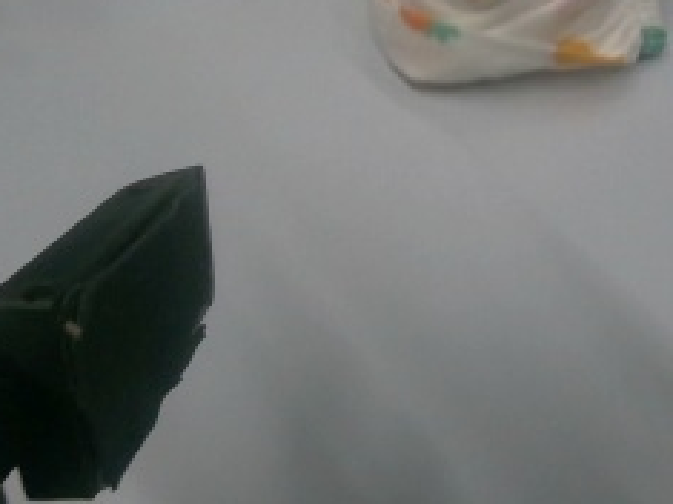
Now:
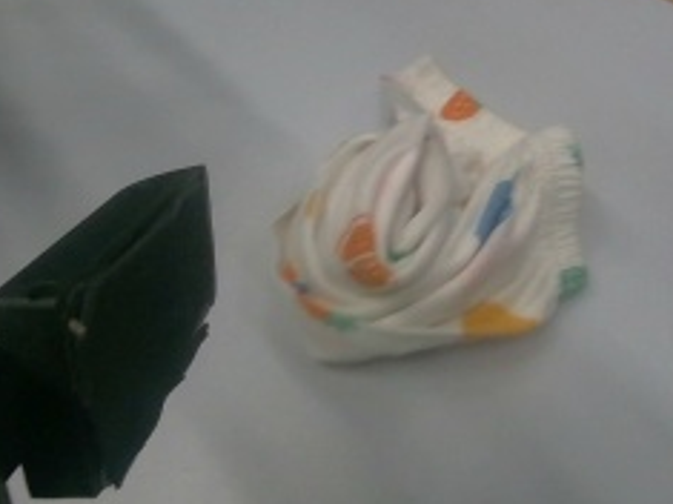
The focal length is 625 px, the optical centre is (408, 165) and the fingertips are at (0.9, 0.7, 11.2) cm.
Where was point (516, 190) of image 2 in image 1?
out of view
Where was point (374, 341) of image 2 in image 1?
[474, 49]
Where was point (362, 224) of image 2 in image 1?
out of view
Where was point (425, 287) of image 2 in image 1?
[523, 4]
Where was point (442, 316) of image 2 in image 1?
[536, 38]
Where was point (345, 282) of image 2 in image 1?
out of view
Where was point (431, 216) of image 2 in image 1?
out of view
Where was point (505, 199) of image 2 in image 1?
out of view
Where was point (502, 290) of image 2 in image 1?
[589, 32]
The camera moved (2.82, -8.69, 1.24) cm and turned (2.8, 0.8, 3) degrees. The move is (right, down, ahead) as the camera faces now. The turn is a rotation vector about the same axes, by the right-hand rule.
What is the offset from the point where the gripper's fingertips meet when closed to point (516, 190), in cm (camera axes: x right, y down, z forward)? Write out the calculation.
In image 1: out of view, so can't triangulate
Estimated depth ~ 22.7 cm
Right of the camera = (x - centre x) * depth / focal length = (516 - 408) * 22.7 / 625 = 3.9 cm
Down from the camera = (y - centre y) * depth / focal length = (190 - 165) * 22.7 / 625 = 0.9 cm
Offset = (right, down, depth) - fingertips = (3.9, 0.9, 22.7) - (0.9, 0.7, 11.2) = (3.0, 0.2, 11.5) cm
Would the fingertips close on that exact spot? no
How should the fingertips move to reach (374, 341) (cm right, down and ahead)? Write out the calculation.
In image 1: (474, 49)
Lens distortion: small
With the camera's turn undone = (474, 49) rotated by (-2.8, -0.8, -3) degrees = (459, 77)
Parallax in y = 77 - 341 = -264 px
Pixels from centre = 77 - 165 = -88 px
Depth = (focal length * move down - pixels from centre * move ahead) / parallax = (625 * (-8.69) - (-88) * 1.24) / (-264) = (-5431.25 - (-109.12)) / (-264) = -5322.13 / (-264) = 20.2 cm
Right of the camera = (x - centre x) * depth / focal length = (374 - 408) * 20.2 / 625 = -1.1 cm
Down from the camera = (y - centre y) * depth / focal length = (341 - 165) * 20.2 / 625 = 5.7 cm
Offset = (right, down, depth) - fingertips = (-1.1, 5.7, 20.2) - (0.9, 0.7, 11.2) = (-2.0, 5.0, 9.0) cm
Would the fingertips close on that exact spot? no
